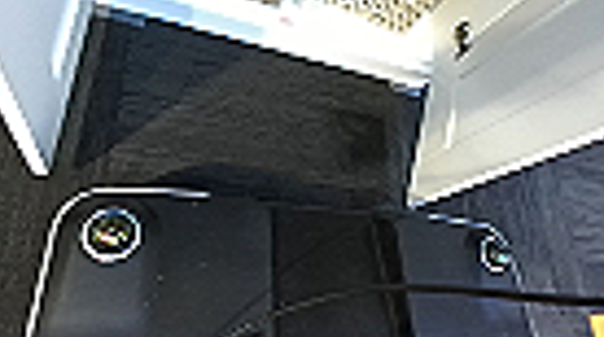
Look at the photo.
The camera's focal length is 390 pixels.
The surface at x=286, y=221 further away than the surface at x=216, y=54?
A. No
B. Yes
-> A
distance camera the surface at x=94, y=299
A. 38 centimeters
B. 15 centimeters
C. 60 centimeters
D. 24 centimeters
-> A
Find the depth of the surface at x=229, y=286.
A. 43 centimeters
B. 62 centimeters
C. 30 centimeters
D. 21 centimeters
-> A
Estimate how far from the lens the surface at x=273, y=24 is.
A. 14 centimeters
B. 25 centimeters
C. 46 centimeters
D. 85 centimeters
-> D
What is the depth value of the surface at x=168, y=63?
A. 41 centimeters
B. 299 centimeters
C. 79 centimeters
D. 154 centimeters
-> C
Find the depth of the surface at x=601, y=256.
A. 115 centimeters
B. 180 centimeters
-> A
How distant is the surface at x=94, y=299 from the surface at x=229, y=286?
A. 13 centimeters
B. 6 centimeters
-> A
